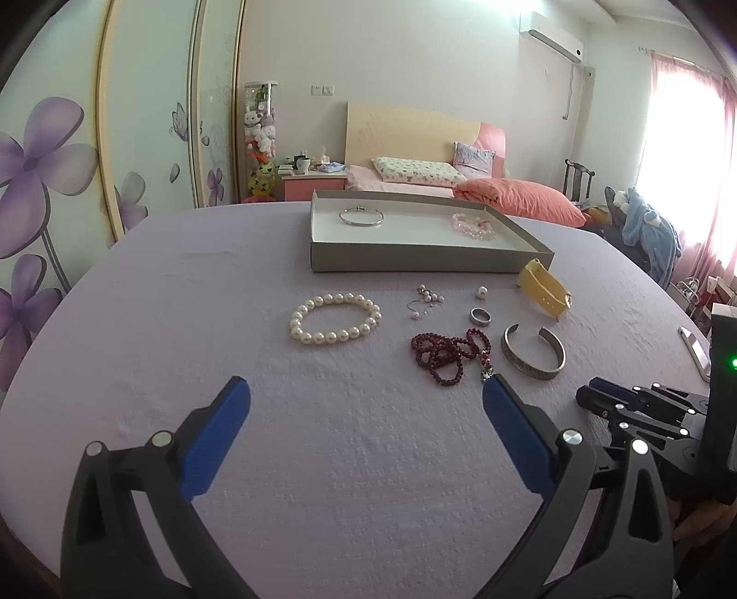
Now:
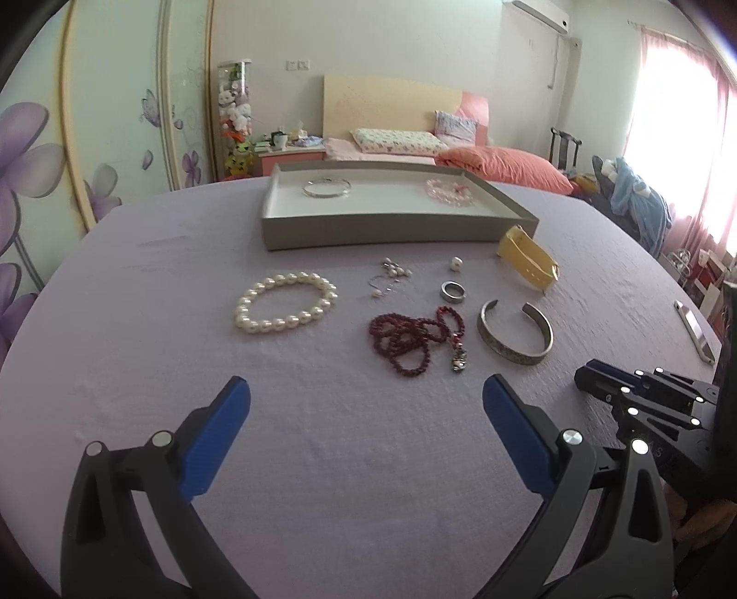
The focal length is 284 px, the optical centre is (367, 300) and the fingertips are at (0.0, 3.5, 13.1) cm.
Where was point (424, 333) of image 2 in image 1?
[458, 350]
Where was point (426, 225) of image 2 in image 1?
[455, 257]
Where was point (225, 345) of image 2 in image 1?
[281, 354]
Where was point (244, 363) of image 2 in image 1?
[301, 370]
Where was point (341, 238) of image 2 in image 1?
[381, 265]
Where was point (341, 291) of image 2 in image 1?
[384, 312]
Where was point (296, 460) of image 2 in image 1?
[352, 453]
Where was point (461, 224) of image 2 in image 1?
[484, 257]
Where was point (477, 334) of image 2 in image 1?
[501, 353]
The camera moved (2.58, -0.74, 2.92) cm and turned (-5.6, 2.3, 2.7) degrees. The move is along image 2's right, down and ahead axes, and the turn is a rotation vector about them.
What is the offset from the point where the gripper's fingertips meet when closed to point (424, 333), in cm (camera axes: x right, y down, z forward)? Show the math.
Match in image 1: (458, 350)
Lens distortion: too large to triangulate
Depth: about 19.0 cm
Right of the camera = (x - centre x) * depth / focal length = (424 - 367) * 19.0 / 284 = 3.8 cm
Down from the camera = (y - centre y) * depth / focal length = (333 - 300) * 19.0 / 284 = 2.2 cm
From the fingertips = (right, down, depth) - fingertips = (3.8, 2.2, 19.0) - (0.0, 3.5, 13.1) = (3.8, -1.3, 5.9) cm
Between the fingers? no
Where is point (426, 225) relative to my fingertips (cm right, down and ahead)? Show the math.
Match in image 1: (455, 257)
Lens distortion: too large to triangulate
Depth: about 27.8 cm
Right of the camera: about 6.0 cm
Down from the camera: about -7.7 cm
From the fingertips = (right, down, depth) - fingertips = (6.0, -7.7, 27.8) - (0.0, 3.5, 13.1) = (6.0, -11.2, 14.7) cm
Between the fingers? no
